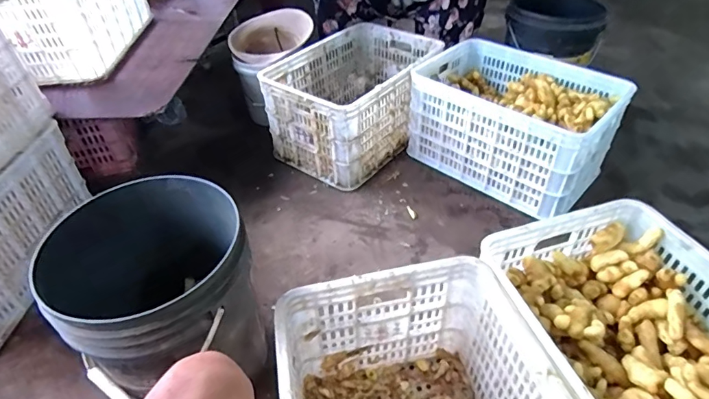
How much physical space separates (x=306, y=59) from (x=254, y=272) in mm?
736

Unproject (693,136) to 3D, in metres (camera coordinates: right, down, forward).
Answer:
(1.197, -0.222, 1.574)

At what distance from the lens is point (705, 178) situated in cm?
137.9

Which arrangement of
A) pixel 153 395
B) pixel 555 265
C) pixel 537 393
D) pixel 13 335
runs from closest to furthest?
pixel 153 395 < pixel 537 393 < pixel 555 265 < pixel 13 335

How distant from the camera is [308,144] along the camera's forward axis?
1346mm

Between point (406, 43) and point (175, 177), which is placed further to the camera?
point (406, 43)

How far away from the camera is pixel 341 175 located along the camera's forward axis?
4.347 feet

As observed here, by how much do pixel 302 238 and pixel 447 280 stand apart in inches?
20.85

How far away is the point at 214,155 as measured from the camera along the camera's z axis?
61.16 inches

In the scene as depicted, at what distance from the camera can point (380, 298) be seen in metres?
0.756

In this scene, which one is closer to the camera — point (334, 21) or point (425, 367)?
point (425, 367)

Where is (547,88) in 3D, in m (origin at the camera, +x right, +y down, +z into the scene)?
(0.566, -0.325, 1.306)

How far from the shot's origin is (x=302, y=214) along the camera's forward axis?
1.278 metres

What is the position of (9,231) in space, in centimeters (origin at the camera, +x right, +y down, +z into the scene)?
(-77.6, 7.2, 100.2)

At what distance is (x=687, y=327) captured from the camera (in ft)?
2.414

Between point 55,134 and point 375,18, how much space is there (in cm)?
112.0

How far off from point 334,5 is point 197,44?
0.476 metres

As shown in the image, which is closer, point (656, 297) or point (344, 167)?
point (656, 297)

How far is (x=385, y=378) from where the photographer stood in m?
0.879

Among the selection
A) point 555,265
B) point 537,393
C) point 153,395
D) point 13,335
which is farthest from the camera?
point 13,335

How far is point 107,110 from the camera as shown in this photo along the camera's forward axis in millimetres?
1179

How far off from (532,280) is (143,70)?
1212 millimetres

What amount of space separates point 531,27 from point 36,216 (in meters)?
1.523
